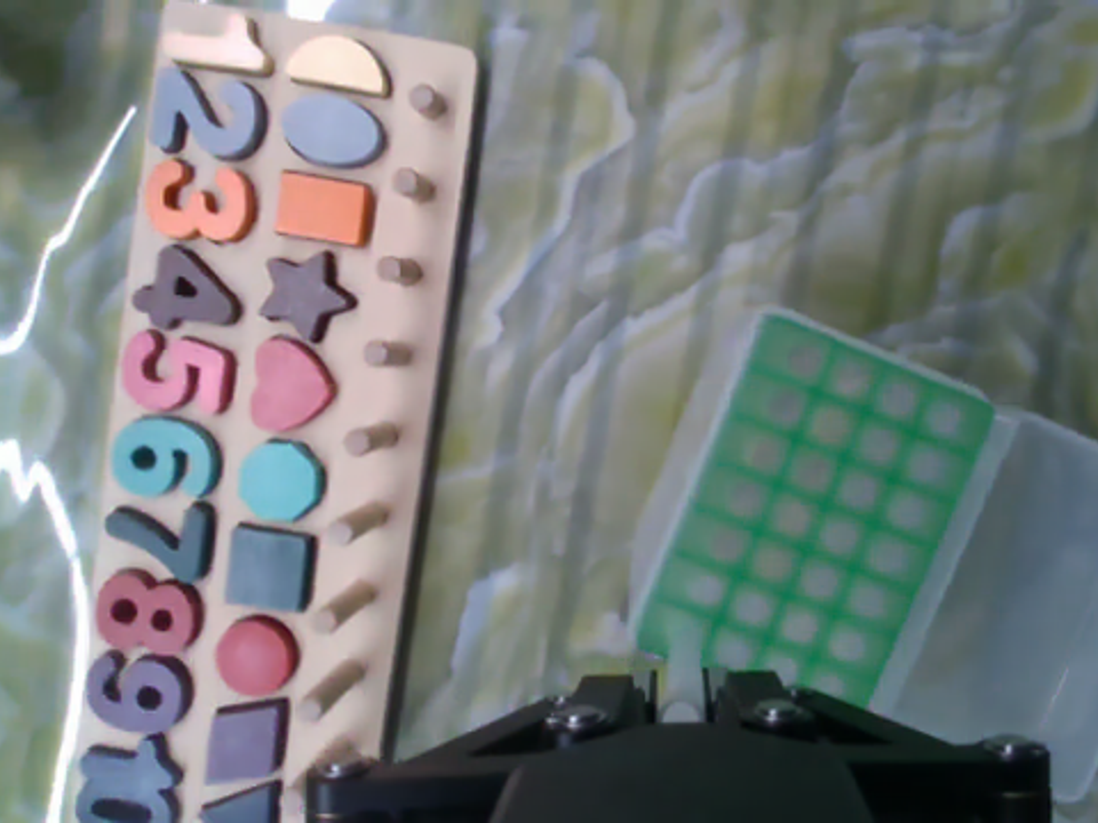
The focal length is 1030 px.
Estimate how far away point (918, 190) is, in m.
0.471
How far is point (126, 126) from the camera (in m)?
0.477
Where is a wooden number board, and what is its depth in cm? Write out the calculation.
Position in the image: (259, 392)
Endpoints: (113, 410), (427, 446)
Span in pixels = √((427 − 113)² + (446 − 410)²) = 316 px
Real span ≈ 14.5 cm
Distance = focal length × real span / span in pixels = 1030 × 14.5 / 316 = 47.3 cm
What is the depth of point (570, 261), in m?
0.479
